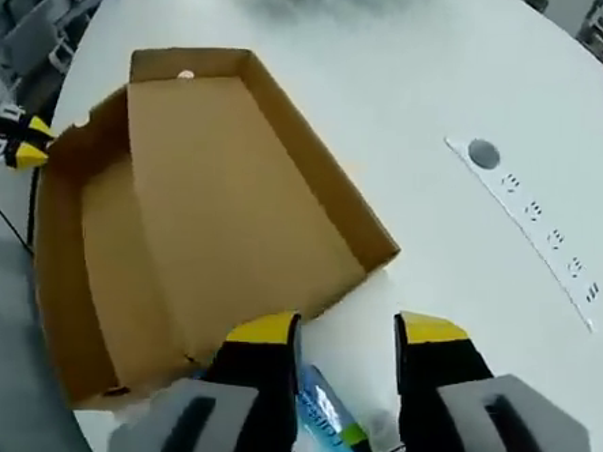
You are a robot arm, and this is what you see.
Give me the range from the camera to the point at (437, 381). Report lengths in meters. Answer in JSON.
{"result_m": 0.065}
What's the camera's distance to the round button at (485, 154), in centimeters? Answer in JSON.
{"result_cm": 26.7}
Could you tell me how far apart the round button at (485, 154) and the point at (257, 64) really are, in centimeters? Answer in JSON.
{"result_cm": 28.4}
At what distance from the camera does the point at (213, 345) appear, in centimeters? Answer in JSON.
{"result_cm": 16.0}
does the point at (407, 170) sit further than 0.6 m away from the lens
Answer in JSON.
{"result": false}
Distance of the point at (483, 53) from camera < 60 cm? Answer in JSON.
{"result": true}
